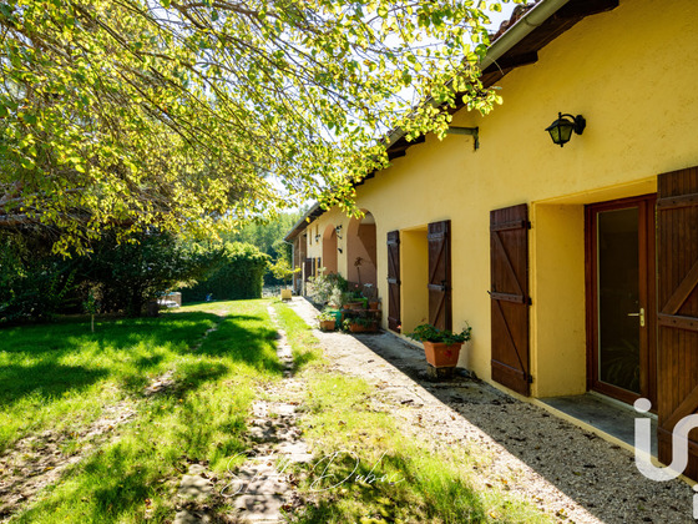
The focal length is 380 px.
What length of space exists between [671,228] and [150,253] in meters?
11.5

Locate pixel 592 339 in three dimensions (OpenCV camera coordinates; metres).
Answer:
(2.83, 0.92, 4.82)

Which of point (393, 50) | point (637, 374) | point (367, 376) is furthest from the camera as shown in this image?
point (367, 376)

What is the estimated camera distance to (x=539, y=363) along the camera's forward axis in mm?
4659

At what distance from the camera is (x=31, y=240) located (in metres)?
11.1

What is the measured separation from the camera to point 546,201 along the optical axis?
4.56 meters

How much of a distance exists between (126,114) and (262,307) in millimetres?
11868

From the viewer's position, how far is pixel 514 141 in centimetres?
492

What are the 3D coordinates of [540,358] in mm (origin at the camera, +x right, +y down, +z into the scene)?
(2177, 1116, 4669)

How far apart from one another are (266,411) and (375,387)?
1.59 m

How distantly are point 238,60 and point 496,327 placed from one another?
4447 millimetres

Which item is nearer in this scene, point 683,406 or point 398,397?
point 683,406

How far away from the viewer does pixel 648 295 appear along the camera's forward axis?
4149 mm

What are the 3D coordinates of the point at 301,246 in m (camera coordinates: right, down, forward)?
(-3.12, -0.98, 23.79)

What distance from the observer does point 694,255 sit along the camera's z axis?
3.07 metres

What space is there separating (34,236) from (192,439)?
10.9m

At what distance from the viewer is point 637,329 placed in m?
4.32

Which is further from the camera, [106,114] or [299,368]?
[299,368]

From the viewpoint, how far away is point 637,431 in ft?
12.6

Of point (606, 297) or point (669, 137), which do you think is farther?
point (606, 297)

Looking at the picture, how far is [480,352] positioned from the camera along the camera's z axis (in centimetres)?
575

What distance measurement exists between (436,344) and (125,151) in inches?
195

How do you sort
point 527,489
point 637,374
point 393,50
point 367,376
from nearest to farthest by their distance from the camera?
point 527,489 < point 393,50 < point 637,374 < point 367,376
